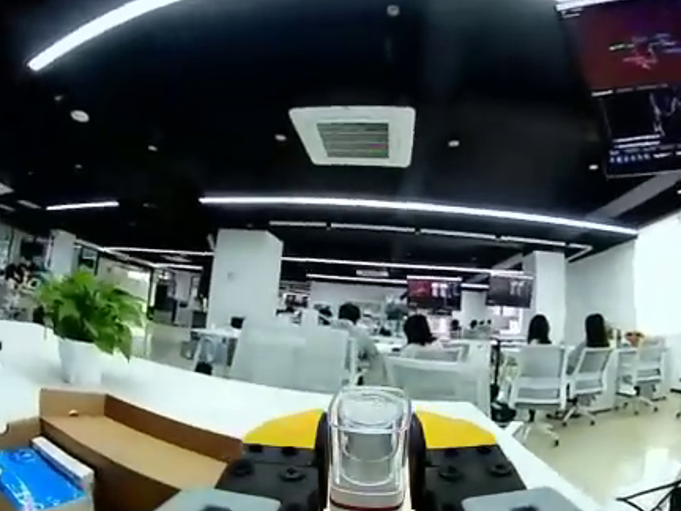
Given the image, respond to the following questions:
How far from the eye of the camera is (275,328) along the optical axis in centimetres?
132.8

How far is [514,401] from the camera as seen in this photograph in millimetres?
2484

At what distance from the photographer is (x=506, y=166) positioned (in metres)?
2.937

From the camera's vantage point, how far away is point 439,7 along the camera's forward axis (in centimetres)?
146.2

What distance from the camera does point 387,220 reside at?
4463 millimetres

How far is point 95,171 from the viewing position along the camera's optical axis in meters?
3.464

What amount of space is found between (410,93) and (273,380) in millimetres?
2111

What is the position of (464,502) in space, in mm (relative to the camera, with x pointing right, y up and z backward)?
(25, -51, -51)

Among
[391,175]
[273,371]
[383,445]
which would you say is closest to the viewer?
[383,445]

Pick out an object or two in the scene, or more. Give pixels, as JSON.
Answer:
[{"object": "clear bottle", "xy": [368, 502]}]

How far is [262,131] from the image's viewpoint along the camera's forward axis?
284.2 centimetres

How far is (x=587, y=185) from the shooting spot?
2.967 metres

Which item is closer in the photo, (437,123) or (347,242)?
(437,123)

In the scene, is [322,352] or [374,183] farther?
[374,183]

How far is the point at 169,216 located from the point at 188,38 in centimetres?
365.5

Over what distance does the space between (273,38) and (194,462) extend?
7.371 ft

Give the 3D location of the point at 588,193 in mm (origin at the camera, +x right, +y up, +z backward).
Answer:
(2956, 773, -3121)

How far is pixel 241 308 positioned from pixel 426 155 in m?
3.473
